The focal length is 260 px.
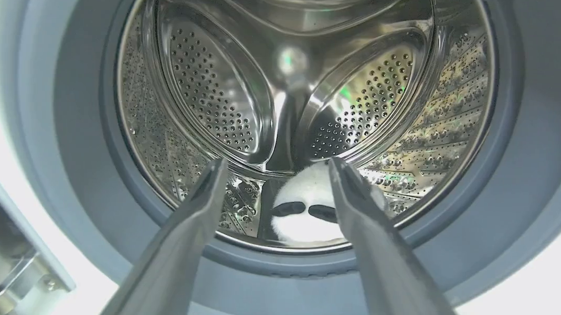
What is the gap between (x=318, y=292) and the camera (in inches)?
9.90

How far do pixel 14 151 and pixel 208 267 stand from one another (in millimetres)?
175

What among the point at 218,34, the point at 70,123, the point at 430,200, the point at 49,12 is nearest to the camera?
the point at 49,12

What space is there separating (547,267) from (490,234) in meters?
0.060

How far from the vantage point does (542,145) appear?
0.149m

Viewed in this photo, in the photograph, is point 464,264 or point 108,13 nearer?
point 108,13

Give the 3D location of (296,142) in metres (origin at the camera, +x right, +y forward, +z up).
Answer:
(0.032, 0.558, 0.032)

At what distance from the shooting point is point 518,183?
0.168m

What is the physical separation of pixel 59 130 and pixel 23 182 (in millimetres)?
56

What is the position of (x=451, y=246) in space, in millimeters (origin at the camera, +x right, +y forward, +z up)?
(141, 211, -74)

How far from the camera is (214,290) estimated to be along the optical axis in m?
0.232

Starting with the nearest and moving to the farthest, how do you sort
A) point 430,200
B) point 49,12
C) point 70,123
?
point 49,12 → point 70,123 → point 430,200

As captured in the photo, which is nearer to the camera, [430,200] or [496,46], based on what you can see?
[496,46]

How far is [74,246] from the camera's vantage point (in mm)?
189

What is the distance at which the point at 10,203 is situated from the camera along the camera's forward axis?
165 millimetres

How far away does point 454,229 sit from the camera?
21.5 cm

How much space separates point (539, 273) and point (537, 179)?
3.76 inches

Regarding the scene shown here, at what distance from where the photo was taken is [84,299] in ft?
0.725

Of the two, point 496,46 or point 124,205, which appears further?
point 124,205

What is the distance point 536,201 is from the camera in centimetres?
15.6

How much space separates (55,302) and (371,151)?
524 millimetres

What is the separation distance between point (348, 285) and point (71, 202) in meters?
0.236

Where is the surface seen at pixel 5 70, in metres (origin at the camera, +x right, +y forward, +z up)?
(-0.140, 0.123, 0.044)
